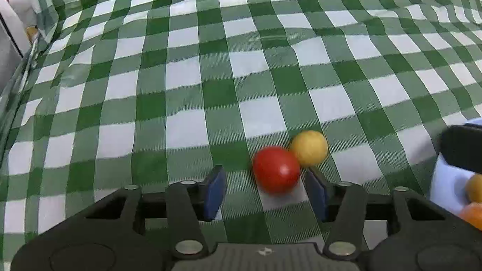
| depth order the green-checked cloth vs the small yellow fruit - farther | The green-checked cloth. |
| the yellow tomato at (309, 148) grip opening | 0.027 m. |
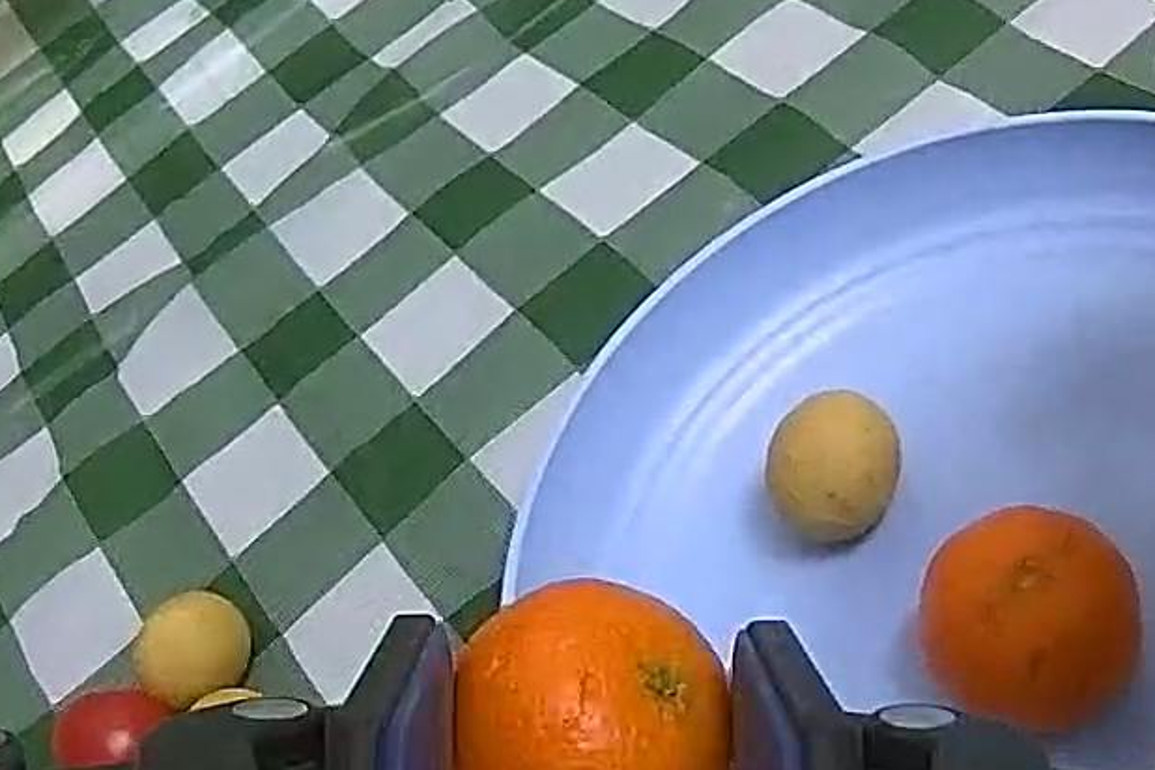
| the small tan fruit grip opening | 0.027 m. |
